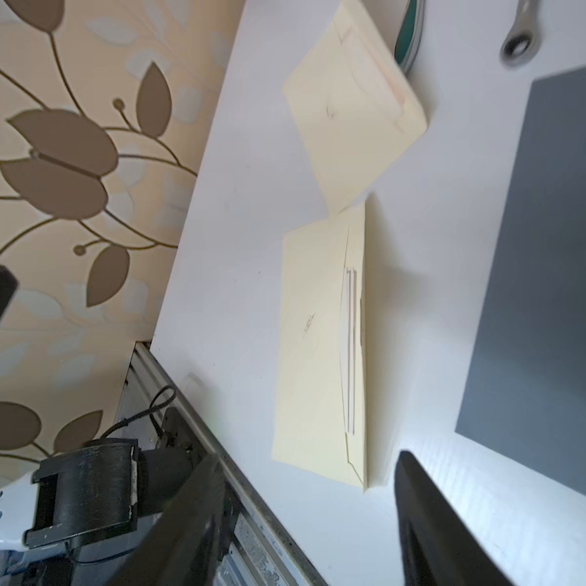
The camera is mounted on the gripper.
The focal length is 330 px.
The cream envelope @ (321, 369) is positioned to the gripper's right.
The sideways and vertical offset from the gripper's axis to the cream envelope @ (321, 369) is 1.3 cm to the right and 10.7 cm down.
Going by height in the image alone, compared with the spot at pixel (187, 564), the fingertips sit higher.
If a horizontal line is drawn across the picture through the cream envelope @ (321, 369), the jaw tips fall below it.
